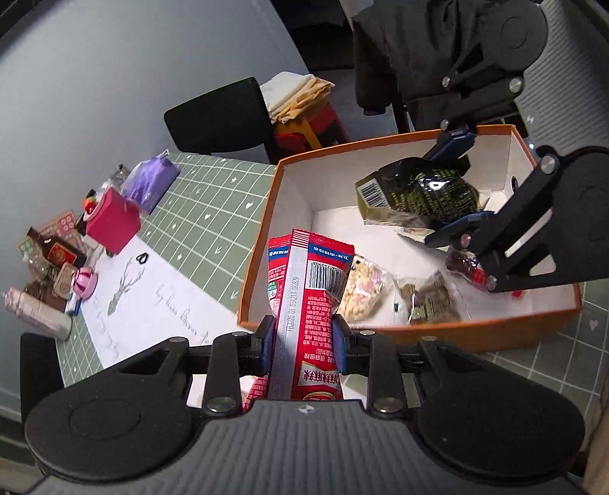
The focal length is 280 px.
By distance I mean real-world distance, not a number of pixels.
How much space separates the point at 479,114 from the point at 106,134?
1044 mm

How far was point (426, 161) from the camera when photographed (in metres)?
0.156

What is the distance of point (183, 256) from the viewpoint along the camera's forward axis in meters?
0.513

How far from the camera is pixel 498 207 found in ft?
0.988

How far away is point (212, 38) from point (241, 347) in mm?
1244

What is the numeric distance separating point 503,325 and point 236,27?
1.350 meters

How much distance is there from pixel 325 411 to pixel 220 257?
1.440 ft

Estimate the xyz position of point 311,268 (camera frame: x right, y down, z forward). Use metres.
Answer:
(0.003, 0.008, 0.167)

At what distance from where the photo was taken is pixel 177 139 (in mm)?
794

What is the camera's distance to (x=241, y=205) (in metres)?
0.512

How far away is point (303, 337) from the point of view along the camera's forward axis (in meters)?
0.129

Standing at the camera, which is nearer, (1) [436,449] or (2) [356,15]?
(1) [436,449]

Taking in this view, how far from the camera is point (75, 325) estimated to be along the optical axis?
0.611 meters

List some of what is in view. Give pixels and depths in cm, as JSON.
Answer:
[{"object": "green grid tablecloth", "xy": [198, 228], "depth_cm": 53.8}]

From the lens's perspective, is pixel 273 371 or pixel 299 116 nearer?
pixel 273 371

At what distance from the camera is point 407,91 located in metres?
0.534

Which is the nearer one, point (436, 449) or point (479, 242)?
point (436, 449)

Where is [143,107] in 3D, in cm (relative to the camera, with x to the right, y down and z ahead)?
(-58.0, -52.5, 79.6)
